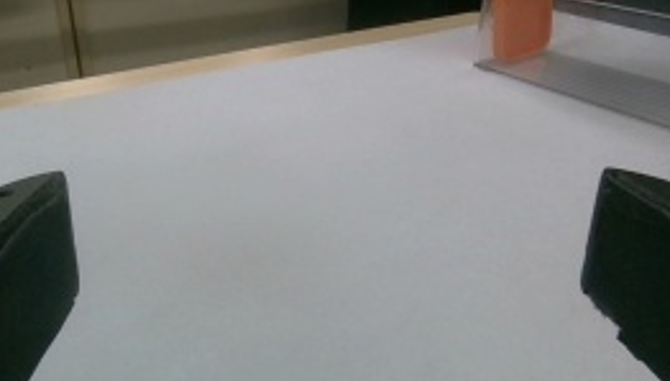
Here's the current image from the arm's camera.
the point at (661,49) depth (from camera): 38.2 cm
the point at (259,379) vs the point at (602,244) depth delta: 9.8 cm
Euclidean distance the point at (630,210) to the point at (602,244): 0.8 cm
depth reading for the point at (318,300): 22.9 cm
